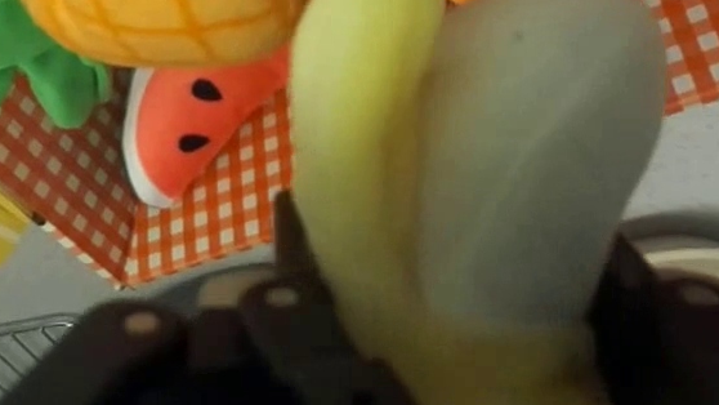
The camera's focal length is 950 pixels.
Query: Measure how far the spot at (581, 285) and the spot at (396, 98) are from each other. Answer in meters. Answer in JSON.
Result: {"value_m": 0.039}
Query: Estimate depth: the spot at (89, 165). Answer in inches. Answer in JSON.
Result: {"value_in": 13.7}
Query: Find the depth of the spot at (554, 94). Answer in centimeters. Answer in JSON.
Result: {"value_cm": 13.0}
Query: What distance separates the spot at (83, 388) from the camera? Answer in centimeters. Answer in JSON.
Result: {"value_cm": 10.5}
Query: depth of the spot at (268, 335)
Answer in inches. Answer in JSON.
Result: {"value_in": 4.7}
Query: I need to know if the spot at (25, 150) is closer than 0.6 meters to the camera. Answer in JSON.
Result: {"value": true}
